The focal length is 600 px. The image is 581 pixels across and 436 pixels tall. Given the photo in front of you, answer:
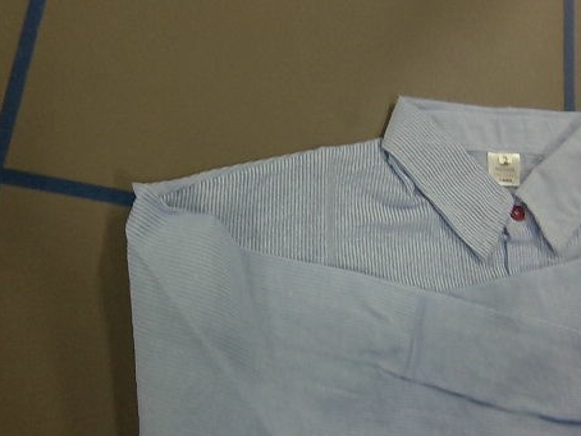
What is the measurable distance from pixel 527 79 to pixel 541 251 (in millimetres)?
138

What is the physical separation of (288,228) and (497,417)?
186 millimetres

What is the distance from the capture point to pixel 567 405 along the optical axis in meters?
0.401

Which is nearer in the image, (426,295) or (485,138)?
(426,295)

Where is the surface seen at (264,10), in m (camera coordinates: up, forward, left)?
(0.148, 0.434, 0.019)

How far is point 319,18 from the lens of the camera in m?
0.444

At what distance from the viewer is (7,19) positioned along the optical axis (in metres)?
0.390

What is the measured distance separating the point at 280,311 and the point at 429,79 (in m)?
0.210

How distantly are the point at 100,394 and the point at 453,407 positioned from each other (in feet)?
0.729

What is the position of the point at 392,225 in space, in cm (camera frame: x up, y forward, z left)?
(-0.5, 41.1, -7.0)

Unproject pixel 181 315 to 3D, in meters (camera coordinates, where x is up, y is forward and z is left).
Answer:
(-0.058, 0.354, 0.066)

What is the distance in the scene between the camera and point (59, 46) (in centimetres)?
39.3

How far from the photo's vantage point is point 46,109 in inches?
14.98

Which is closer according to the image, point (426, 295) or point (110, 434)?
point (110, 434)

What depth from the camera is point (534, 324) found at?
0.408 meters

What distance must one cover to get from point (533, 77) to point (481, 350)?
0.222 meters

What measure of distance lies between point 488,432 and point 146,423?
21.9 cm

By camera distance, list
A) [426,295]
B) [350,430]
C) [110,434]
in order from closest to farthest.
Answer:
[110,434] < [350,430] < [426,295]

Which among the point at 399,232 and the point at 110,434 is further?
the point at 399,232

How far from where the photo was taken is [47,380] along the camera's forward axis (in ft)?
1.106

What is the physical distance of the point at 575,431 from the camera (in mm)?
398

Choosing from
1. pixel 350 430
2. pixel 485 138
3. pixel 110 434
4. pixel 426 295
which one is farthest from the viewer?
pixel 485 138

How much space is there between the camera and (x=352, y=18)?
450 mm
